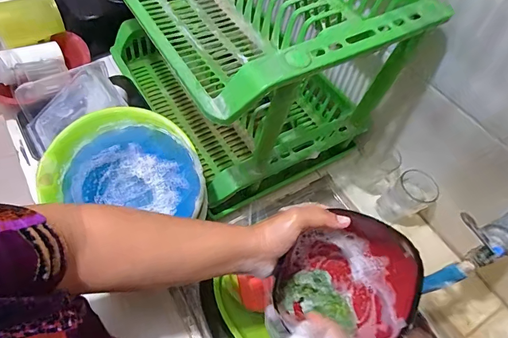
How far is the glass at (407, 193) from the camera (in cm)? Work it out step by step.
Opposite edges: (377, 215), (433, 179)
Real size: about 12.3 cm
Size in pixels = sqrt((433 - 377)^2 + (215 - 179)^2) = 67 px
Focal length: about 340 px
Distance = focal length * real size / size in pixels = 340 * 12.3 / 67 = 62.4 cm
